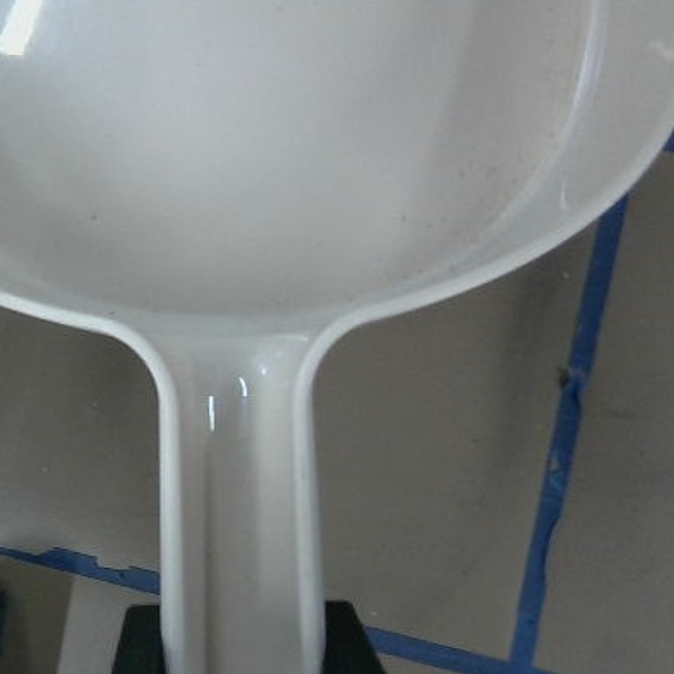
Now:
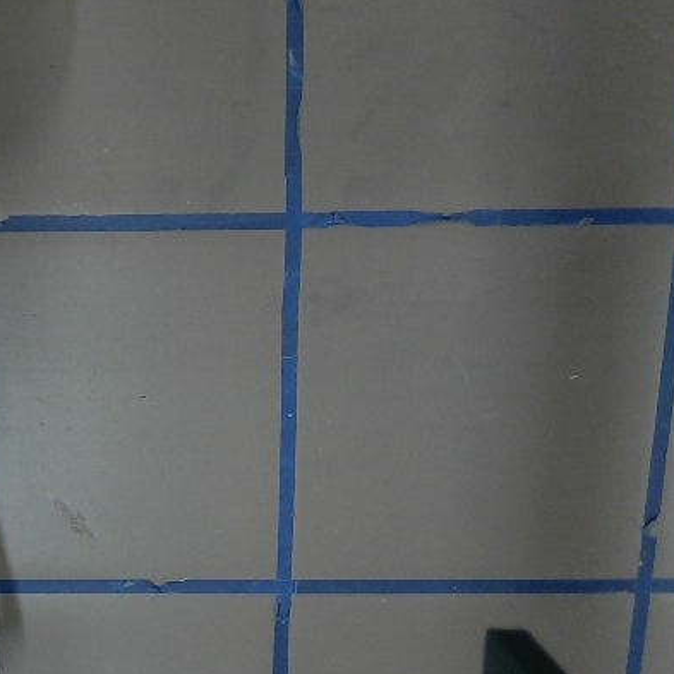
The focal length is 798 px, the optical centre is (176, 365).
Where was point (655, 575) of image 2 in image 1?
out of view
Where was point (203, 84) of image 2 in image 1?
[430, 467]
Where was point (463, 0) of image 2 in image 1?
out of view
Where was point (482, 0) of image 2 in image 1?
out of view
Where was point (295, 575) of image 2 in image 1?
out of view
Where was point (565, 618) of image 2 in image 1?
out of view
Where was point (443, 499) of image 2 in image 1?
out of view
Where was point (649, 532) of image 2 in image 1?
out of view
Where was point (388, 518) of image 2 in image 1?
out of view
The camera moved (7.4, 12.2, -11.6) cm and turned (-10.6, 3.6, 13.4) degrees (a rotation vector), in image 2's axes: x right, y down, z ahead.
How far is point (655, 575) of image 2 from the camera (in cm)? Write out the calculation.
Same point in image 1: out of view, so can't triangulate
Estimated depth ≈ 52.5 cm
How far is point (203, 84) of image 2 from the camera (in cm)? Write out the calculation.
Same point in image 1: (430, 467)
Lens distortion: small
Without the rotation = (430, 467) rotated by (10.6, -3.6, -13.4) degrees = (375, 265)
Shift in y = 265 - 84 = 181 px
Pixels from centre = 265 - 365 = -100 px
Depth = (focal length * move down - pixels from centre * move ahead) / shift = (798 * 12.2 - (-100) * (-11.6)) / 181 = (9735.6 - 1160) / 181 = 8575.6 / 181 = 47.4 cm
